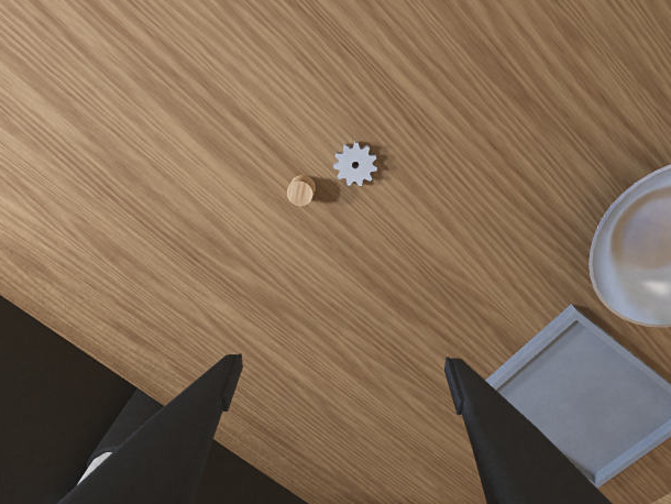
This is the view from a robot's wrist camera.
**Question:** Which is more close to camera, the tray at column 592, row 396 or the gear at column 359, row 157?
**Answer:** gear

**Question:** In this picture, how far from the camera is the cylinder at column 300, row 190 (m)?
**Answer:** 0.389

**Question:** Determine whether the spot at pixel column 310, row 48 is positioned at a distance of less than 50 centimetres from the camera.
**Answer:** Yes.

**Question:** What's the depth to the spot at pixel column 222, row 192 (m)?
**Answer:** 0.417

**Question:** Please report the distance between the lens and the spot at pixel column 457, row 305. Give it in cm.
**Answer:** 44.9

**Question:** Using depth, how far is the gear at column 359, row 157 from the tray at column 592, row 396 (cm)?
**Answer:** 36.5

